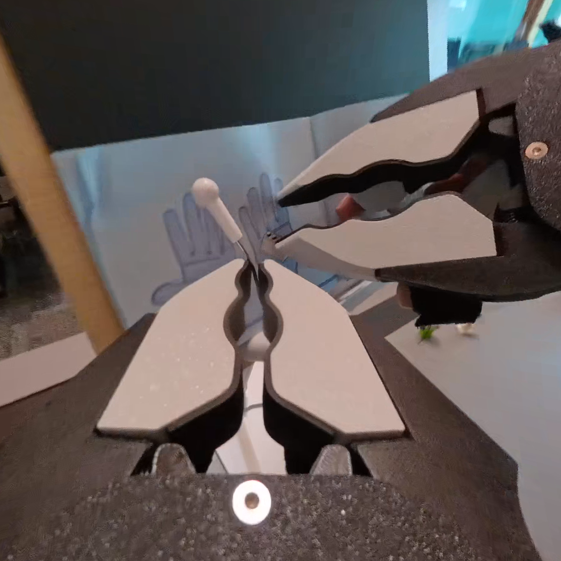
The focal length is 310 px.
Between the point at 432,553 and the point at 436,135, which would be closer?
the point at 432,553

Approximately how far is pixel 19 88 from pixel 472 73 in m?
0.165

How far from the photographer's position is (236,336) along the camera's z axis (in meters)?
0.104

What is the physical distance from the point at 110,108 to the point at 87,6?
3.1 cm

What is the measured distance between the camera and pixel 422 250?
0.411 feet

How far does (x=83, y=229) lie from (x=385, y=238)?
118 millimetres

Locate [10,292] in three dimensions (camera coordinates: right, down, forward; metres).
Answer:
(-1.262, 0.057, 1.365)

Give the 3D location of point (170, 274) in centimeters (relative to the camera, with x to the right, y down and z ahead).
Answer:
(-4.9, -0.2, 13.4)

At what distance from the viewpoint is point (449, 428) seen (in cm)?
6.7

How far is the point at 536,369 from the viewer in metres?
0.402

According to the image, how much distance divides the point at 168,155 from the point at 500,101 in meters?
0.129

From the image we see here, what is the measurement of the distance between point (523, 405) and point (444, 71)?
0.346 meters

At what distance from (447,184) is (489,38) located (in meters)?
6.564

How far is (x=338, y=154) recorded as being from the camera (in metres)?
0.152

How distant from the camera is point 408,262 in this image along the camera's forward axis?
0.127m

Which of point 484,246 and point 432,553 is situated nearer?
point 432,553

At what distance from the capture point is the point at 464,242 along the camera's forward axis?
12.0cm

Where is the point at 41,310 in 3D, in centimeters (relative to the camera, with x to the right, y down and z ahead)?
(-106.1, 13.2, 130.4)

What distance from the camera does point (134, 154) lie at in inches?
4.65

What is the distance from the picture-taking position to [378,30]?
0.701 feet

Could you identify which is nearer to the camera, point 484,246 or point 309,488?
point 309,488
